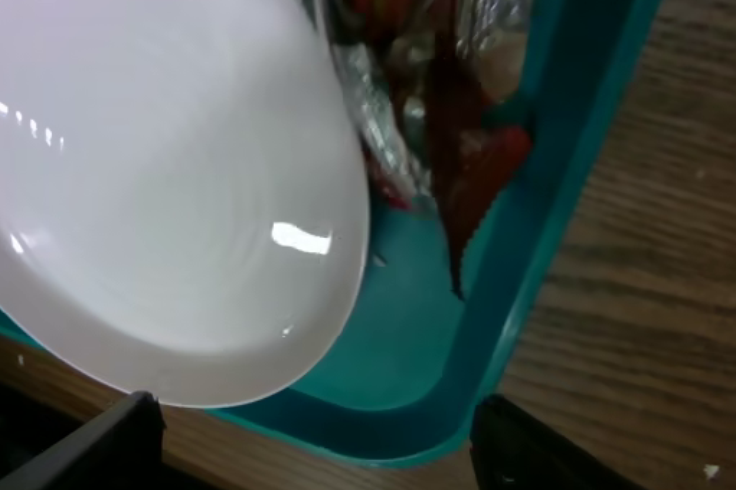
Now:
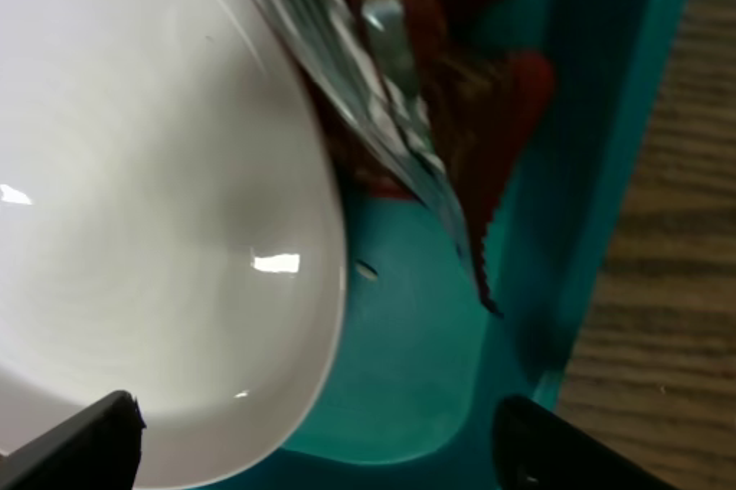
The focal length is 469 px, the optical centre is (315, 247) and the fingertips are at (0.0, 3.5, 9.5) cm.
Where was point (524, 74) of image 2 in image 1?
[508, 142]
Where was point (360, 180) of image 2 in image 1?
[385, 195]
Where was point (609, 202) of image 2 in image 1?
[556, 231]
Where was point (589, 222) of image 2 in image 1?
[540, 246]
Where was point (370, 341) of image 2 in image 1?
[375, 313]
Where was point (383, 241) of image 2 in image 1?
[395, 241]
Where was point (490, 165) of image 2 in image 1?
[475, 201]
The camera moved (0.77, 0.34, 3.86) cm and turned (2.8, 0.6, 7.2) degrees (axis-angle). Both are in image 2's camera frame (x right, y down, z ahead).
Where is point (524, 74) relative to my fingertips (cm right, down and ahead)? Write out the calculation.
In image 1: (508, 142)
Lens distortion: small
Corrected for the turn = (508, 142) rotated by (-2.8, -0.6, -7.2) degrees = (487, 144)
Parallax in y = 144 - 74 = 70 px
Pixels from centre = 144 - 247 = -103 px
Depth = (focal length * move down - pixels from centre * move ahead) / parallax = (469 * 0.34 - (-103) * 3.86) / 70 = (159.46 - (-397.58)) / 70 = 557.04 / 70 = 8.0 cm
Right of the camera = (x - centre x) * depth / focal length = (524 - 315) * 8.0 / 469 = 3.6 cm
Down from the camera = (y - centre y) * depth / focal length = (74 - 247) * 8.0 / 469 = -3.0 cm
From the fingertips = (right, down, depth) - fingertips = (3.6, -3.0, 8.0) - (0.0, 3.5, 9.5) = (3.6, -6.5, -1.5) cm
Is that point where the fingertips would close? no
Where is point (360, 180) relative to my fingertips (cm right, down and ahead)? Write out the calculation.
In image 1: (385, 195)
Lens distortion: small
Corrected for the turn = (385, 195) rotated by (-2.8, -0.6, -7.2) degrees = (374, 210)
Parallax in y = 210 - 180 = 30 px
Pixels from centre = 210 - 247 = -37 px
Depth = (focal length * move down - pixels from centre * move ahead) / parallax = (469 * 0.34 - (-37) * 3.86) / 30 = (159.46 - (-142.82)) / 30 = 302.28 / 30 = 10.1 cm
Right of the camera = (x - centre x) * depth / focal length = (360 - 315) * 10.1 / 469 = 1.0 cm
Down from the camera = (y - centre y) * depth / focal length = (180 - 247) * 10.1 / 469 = -1.4 cm
From the fingertips = (right, down, depth) - fingertips = (1.0, -1.4, 10.1) - (0.0, 3.5, 9.5) = (1.0, -4.9, 0.6) cm
Is that point where the fingertips would close? no
